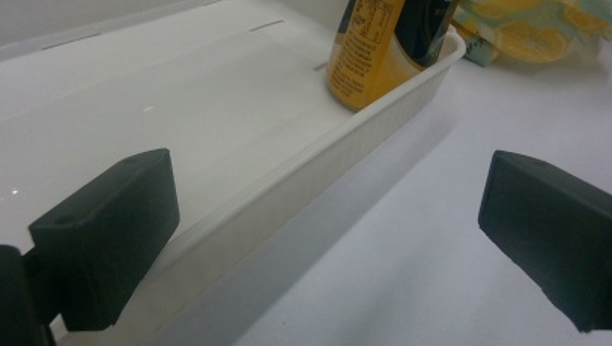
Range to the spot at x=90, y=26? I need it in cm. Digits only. 21.2
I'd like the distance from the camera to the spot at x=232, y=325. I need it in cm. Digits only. 10.8
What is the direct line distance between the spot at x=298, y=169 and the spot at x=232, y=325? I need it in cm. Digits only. 5.7
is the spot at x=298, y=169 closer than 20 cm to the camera yes
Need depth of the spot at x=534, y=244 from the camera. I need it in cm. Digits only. 7.4
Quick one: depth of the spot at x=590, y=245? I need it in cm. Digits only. 6.2
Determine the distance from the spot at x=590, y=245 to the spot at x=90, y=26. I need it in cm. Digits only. 26.9
